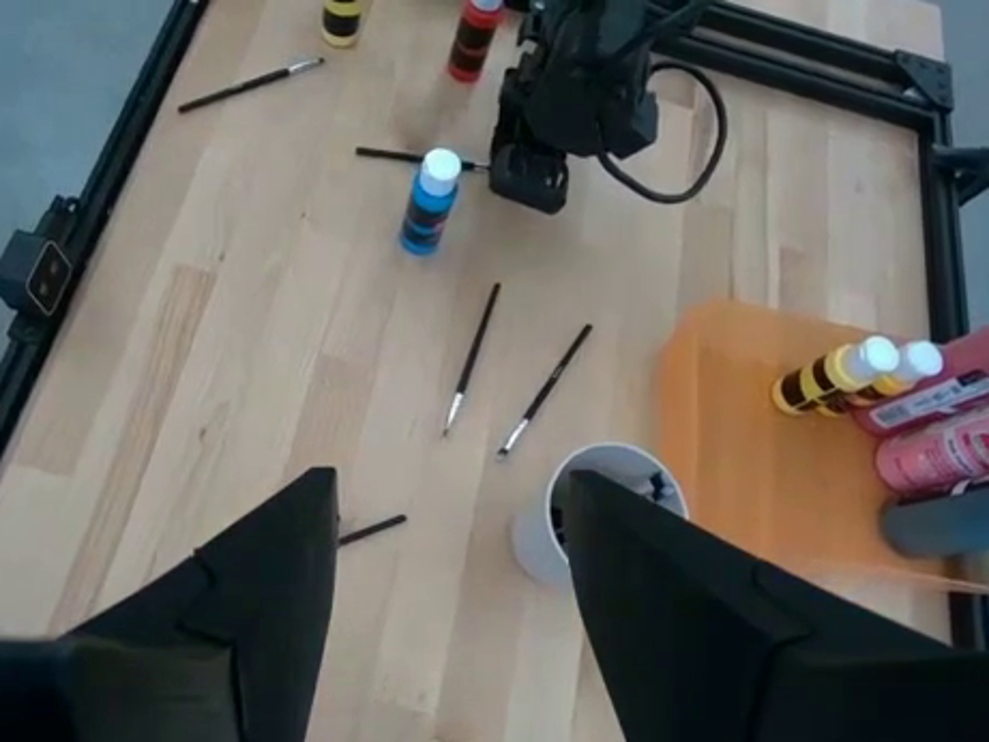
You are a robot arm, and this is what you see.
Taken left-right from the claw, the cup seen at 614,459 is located 12.2 cm right.
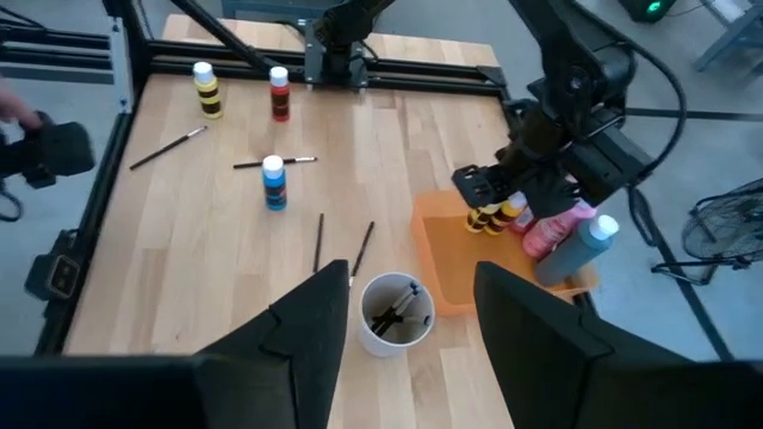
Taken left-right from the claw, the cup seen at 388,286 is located 0.1 cm left.
